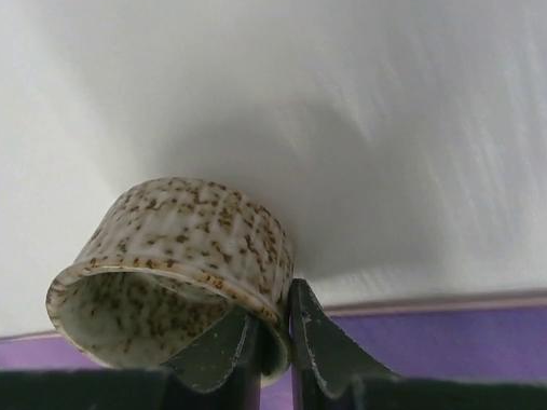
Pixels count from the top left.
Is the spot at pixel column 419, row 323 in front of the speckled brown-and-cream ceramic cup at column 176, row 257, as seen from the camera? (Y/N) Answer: N
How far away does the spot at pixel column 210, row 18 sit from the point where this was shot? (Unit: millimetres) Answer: roughly 115 mm
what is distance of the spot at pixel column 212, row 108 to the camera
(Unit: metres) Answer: roughly 0.130 m
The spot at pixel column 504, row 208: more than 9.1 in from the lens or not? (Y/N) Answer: N
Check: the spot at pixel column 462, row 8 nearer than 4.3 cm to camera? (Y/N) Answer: N
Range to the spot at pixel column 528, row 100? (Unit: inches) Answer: roughly 3.6 in
